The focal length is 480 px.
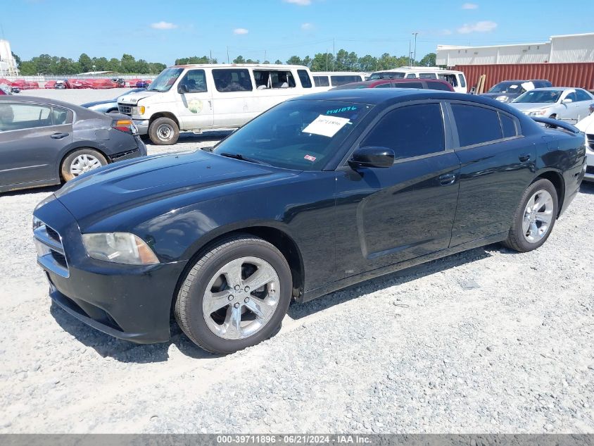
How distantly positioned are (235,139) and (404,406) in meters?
2.62

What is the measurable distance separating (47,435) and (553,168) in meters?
4.78

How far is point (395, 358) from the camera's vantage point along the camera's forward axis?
10.2 ft

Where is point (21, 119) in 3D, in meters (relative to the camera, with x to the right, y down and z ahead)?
(-4.01, -1.51, 7.01)

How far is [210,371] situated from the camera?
2.98 metres

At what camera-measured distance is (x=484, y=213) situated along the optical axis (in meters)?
4.26

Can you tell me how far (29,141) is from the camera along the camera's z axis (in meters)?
6.91

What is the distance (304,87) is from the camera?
45.5 feet

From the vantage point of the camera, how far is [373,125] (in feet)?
11.9

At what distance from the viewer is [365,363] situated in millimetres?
3066

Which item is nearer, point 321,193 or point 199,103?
point 321,193

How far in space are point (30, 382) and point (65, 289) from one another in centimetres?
57

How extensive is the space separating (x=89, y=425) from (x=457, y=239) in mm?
3092

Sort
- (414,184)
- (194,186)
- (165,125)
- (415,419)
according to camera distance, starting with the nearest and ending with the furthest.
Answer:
(415,419) < (194,186) < (414,184) < (165,125)

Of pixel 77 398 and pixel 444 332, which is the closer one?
pixel 77 398

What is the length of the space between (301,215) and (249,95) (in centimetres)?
1033

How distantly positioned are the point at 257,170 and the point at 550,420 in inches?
92.3

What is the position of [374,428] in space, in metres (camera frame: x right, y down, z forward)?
(0.40, 1.08, 2.53)

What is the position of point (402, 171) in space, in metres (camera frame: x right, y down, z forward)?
(0.80, -0.39, 3.66)

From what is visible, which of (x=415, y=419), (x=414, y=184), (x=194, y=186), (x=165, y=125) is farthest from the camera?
(x=165, y=125)

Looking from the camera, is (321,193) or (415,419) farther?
(321,193)

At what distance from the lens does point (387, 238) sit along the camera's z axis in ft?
11.9

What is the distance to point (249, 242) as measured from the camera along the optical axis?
298cm
